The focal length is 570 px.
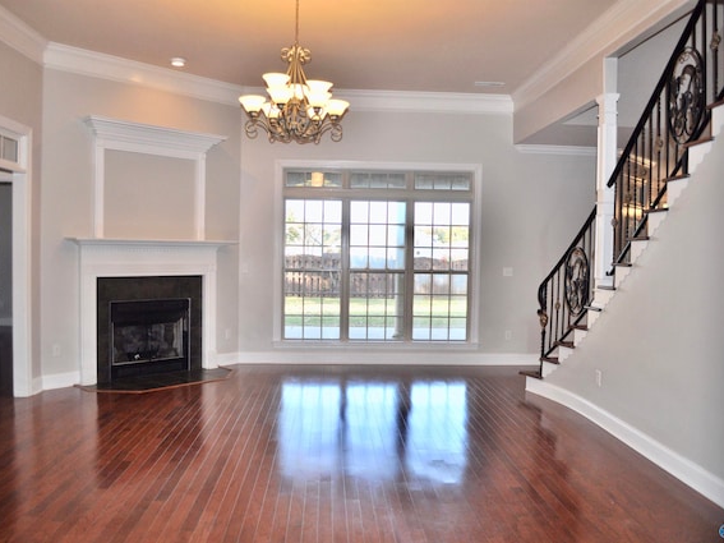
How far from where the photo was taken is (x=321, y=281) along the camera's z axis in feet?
23.9

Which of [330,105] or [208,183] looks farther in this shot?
[208,183]

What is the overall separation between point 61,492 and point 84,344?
2848mm

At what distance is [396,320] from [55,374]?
155 inches

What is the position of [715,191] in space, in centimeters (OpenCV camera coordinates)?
(213, -48, 340)

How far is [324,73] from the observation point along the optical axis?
6278 mm

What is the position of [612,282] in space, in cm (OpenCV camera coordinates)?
(214, 10, 483)

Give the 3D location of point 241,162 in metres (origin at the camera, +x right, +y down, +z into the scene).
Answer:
(-1.49, -1.35, 7.02)

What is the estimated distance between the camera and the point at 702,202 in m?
3.52

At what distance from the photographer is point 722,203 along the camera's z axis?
11.0ft

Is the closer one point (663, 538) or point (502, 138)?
point (663, 538)

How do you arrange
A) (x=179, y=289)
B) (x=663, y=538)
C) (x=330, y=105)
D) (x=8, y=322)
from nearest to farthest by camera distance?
(x=663, y=538) → (x=330, y=105) → (x=179, y=289) → (x=8, y=322)

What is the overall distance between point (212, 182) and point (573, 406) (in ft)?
15.3

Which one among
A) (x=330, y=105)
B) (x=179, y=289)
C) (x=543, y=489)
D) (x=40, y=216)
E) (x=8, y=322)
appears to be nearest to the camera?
(x=543, y=489)

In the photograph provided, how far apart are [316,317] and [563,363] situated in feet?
10.4

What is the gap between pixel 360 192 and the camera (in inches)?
285

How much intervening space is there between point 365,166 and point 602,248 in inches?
130

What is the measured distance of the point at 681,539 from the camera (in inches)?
113

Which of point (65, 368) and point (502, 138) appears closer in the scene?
point (65, 368)

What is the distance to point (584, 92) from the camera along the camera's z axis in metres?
5.22

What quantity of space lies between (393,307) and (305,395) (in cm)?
214

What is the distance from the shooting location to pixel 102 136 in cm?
585

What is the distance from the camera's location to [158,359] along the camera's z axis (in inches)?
256
